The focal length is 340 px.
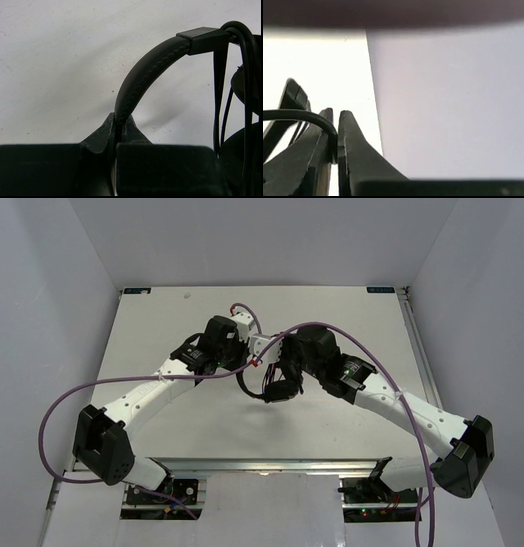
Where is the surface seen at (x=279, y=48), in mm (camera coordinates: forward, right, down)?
(463, -159, -69)

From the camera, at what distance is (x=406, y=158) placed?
725 millimetres

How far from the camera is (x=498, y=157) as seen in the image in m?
0.63

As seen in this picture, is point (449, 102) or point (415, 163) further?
point (415, 163)

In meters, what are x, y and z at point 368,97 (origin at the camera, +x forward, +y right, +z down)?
(0.675, -0.050, -0.001)

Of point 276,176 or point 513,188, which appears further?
point 276,176

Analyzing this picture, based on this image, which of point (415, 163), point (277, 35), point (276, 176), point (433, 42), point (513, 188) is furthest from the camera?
point (415, 163)

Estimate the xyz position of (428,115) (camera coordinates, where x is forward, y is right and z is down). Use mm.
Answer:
(667, 64, 33)

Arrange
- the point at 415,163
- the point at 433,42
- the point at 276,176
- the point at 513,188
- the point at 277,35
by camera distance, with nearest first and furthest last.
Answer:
the point at 513,188, the point at 276,176, the point at 277,35, the point at 433,42, the point at 415,163

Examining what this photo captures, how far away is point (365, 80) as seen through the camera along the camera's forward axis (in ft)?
2.17

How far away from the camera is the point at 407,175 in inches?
29.07

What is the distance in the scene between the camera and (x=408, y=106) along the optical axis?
0.68 metres

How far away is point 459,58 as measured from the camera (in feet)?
1.98

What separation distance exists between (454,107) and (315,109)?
251 millimetres

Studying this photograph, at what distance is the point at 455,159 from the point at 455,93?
0.13 m

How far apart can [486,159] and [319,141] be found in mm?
584

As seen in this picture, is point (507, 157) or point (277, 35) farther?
point (507, 157)

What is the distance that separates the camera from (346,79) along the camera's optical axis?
60.6cm

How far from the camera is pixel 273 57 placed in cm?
45.2

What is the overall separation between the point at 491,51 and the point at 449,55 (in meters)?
0.07

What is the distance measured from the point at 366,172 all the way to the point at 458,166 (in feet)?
2.03

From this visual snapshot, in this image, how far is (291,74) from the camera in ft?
1.59
